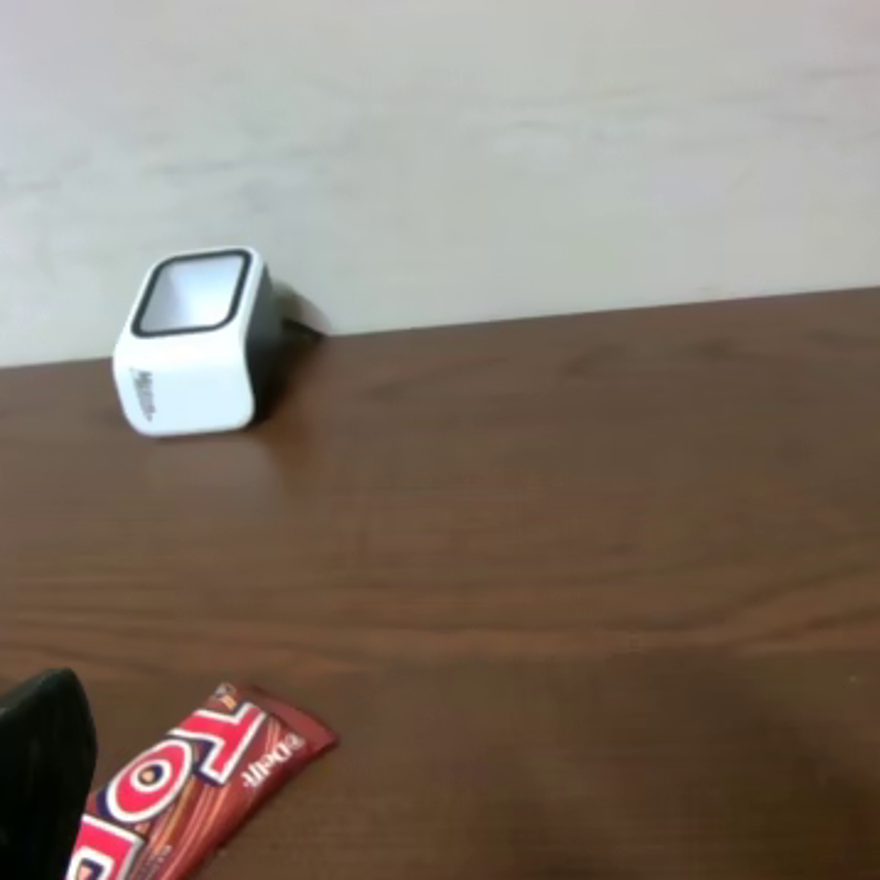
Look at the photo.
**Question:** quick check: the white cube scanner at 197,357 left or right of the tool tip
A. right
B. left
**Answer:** B.

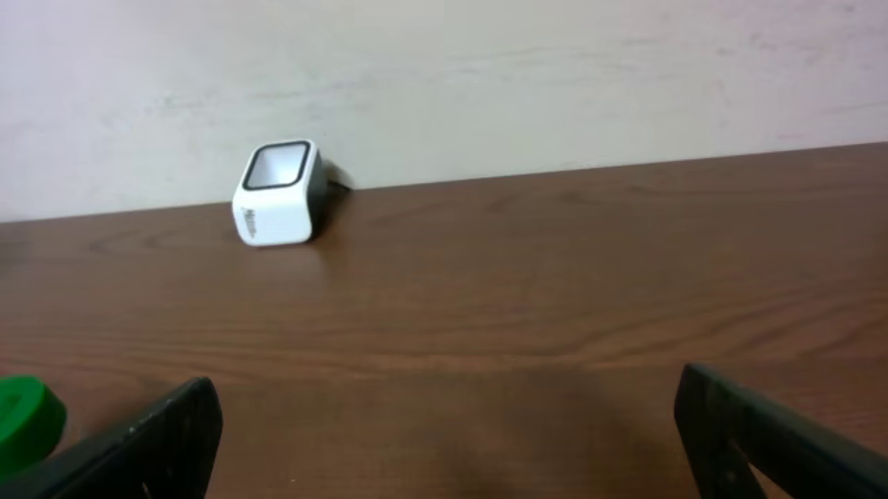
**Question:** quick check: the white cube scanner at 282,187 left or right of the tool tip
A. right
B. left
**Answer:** B.

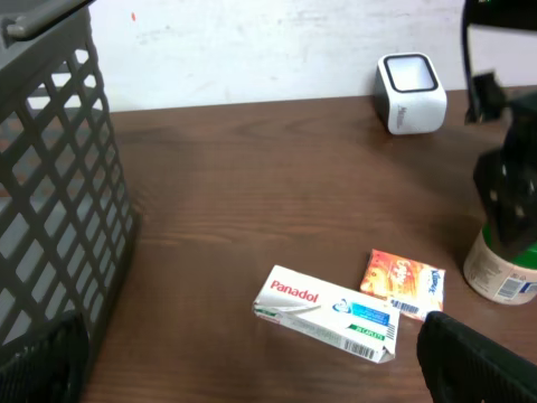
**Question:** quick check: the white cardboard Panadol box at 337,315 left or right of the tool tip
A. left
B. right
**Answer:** B.

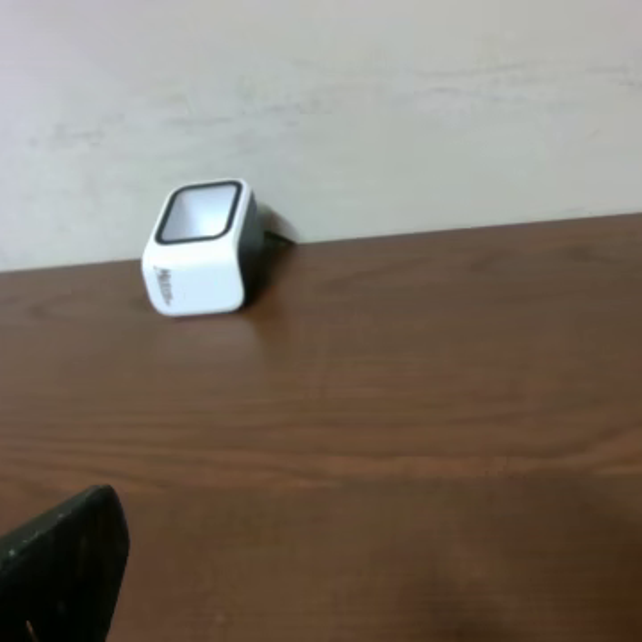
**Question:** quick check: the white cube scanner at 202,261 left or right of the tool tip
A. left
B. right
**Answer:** A.

